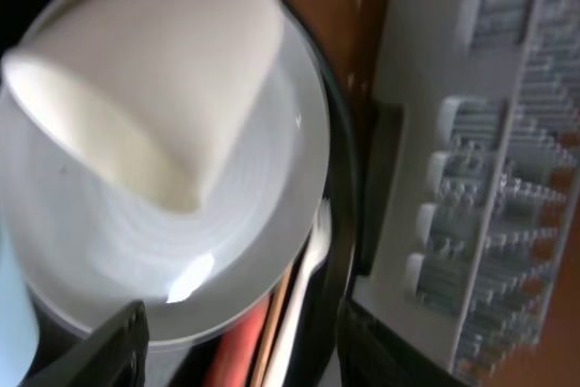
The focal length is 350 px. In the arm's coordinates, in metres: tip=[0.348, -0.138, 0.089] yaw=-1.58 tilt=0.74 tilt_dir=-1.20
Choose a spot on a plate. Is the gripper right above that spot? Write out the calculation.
Plate: pixel (75, 220)
Where the gripper would land: (112, 231)
Offset right in the image ≈ -0.016 m
Offset up in the image ≈ 0.009 m
Image right, in the arm's axes = (cos(yaw), sin(yaw)) = (cos(-1.58), sin(-1.58)) = (-0.009, -1.000)
Image up, in the arm's axes = (-sin(yaw), cos(yaw)) = (1.000, -0.009)
Move = offset right × image right + offset up × image up = -0.016 × (-0.009, -1.000) + 0.009 × (1.000, -0.009) = (0.009, 0.016) m
Target = tip + move = (0.348, -0.138) + (0.009, 0.016) = (0.357, -0.122) m
Distance to move = √(0.009² + 0.016²) = 0.018 m
Lined up (within 0.02 m)? 0.018 < 0.02, so yes
